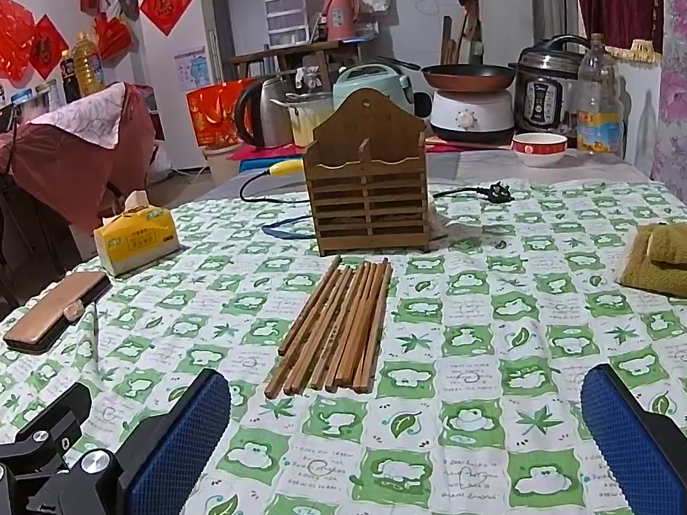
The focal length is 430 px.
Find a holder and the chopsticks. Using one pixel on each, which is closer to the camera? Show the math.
Holder: at (366, 190), depth ~ 50.3 cm
Chopsticks: at (336, 327), depth ~ 38.4 cm
Compare the depths: 38.4 < 50.3
Closer: chopsticks
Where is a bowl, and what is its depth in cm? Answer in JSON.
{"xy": [539, 149], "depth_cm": 84.4}
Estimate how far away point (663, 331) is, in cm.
32.9
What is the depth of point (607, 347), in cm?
32.4
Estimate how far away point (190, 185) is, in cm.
242.5
